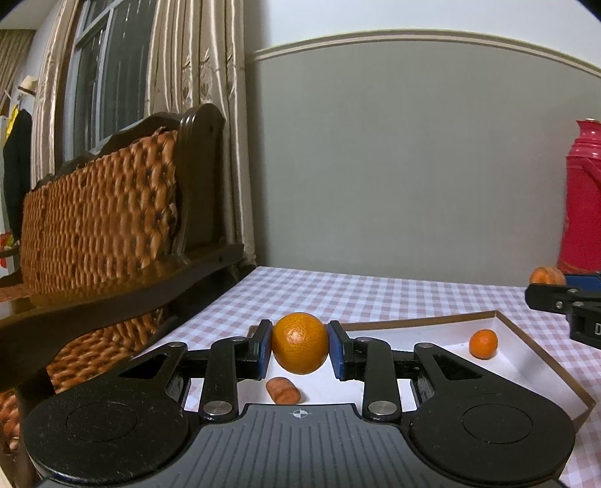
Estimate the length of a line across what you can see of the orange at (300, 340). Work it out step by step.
Actual size ≈ 3.3 cm
Endpoints: (300, 312), (300, 374)
Size in the image = 374 - 312 = 62 px
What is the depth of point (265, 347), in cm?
11.6
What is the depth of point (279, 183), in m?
0.66
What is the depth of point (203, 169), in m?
0.57
